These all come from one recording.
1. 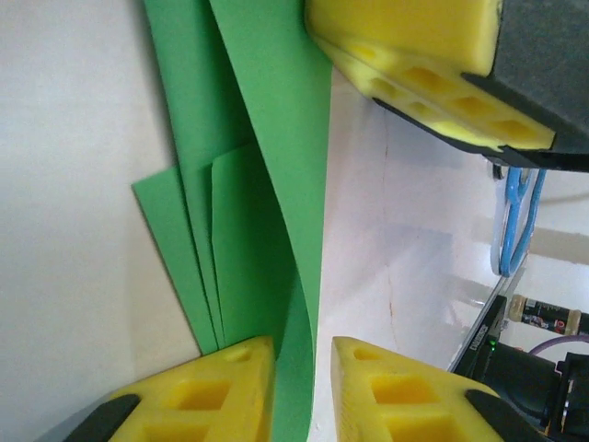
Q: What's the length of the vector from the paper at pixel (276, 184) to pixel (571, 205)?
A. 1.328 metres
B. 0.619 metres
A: B. 0.619 metres
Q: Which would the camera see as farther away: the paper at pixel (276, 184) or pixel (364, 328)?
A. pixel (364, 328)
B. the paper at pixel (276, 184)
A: A. pixel (364, 328)
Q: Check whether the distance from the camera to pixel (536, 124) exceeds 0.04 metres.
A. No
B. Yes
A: B. Yes
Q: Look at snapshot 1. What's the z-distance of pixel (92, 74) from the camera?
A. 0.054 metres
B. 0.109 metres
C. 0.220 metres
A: A. 0.054 metres
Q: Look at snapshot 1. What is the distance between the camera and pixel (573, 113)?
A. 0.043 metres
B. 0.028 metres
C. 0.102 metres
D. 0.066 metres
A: D. 0.066 metres
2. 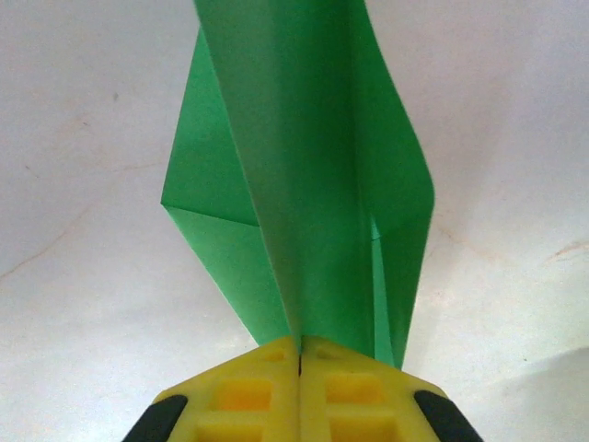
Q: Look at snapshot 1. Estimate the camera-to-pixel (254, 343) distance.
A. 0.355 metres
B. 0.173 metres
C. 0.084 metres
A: C. 0.084 metres
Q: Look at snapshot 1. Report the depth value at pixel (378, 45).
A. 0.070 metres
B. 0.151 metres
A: A. 0.070 metres
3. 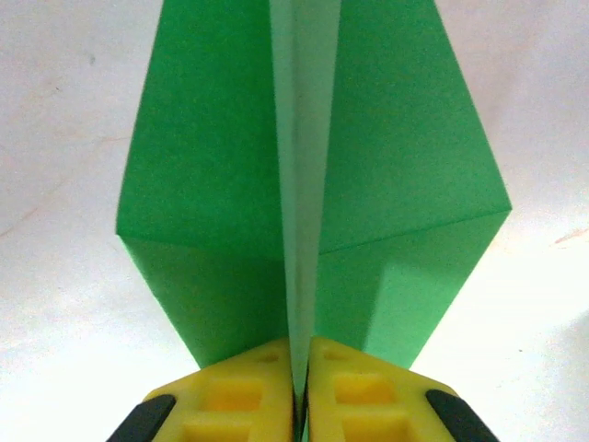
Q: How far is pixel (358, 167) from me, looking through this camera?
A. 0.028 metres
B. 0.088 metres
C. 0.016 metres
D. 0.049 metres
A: B. 0.088 metres
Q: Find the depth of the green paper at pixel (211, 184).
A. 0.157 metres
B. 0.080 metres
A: B. 0.080 metres
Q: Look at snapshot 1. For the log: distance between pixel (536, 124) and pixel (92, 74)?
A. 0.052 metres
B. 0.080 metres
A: B. 0.080 metres
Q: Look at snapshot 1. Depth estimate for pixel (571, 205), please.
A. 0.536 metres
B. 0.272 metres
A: A. 0.536 metres
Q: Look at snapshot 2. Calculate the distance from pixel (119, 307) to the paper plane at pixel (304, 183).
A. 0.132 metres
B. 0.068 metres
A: B. 0.068 metres
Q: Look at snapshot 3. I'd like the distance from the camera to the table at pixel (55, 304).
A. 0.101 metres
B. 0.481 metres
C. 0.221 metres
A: A. 0.101 metres
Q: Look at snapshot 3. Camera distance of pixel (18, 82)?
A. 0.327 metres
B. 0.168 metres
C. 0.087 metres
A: C. 0.087 metres
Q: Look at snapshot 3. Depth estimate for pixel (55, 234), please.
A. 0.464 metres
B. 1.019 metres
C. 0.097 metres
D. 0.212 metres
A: C. 0.097 metres
